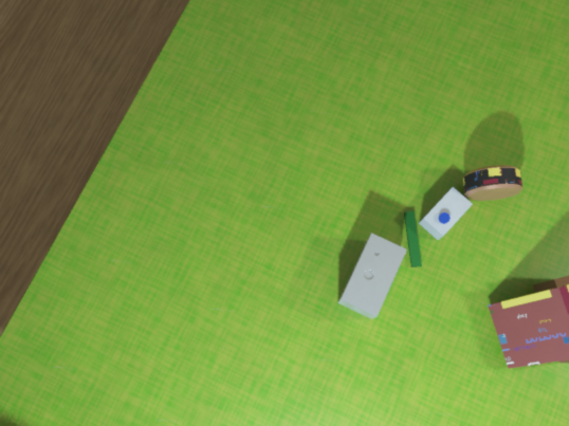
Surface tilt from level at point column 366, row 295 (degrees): 0
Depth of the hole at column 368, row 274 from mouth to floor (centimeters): 0.3
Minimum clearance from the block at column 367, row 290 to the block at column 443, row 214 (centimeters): 6.1
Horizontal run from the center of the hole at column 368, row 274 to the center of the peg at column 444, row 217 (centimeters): 15.0
